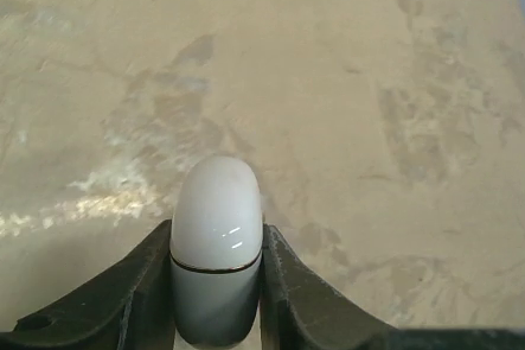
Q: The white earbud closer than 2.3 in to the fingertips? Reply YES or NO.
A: YES
